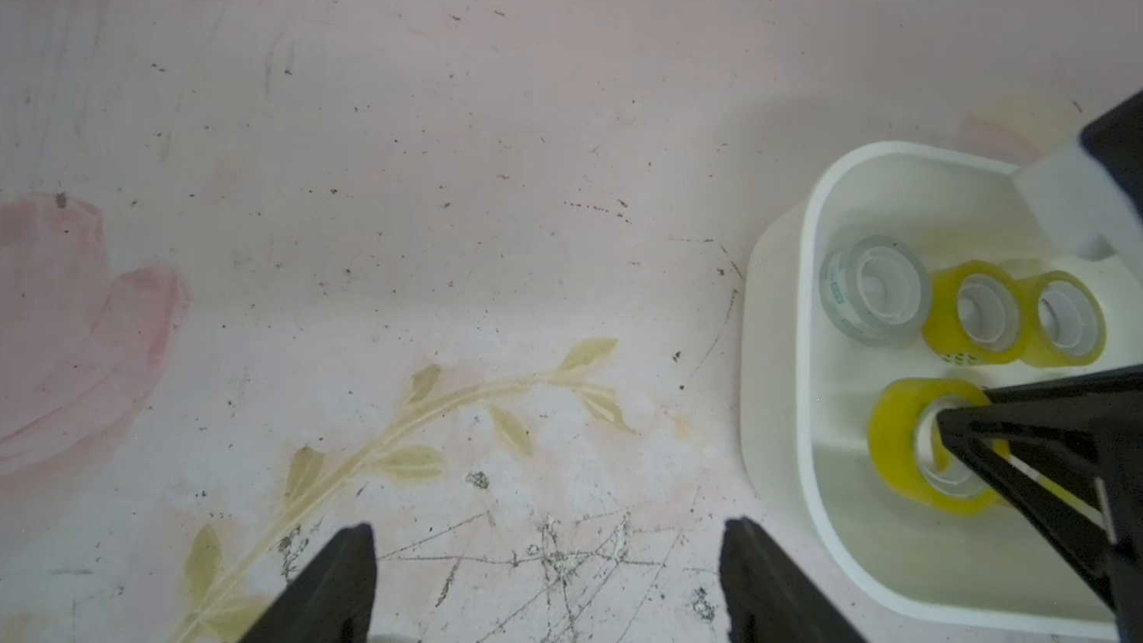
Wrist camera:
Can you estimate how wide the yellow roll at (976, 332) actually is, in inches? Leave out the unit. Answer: 1.9
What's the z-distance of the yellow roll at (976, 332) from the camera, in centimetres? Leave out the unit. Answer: 26.1
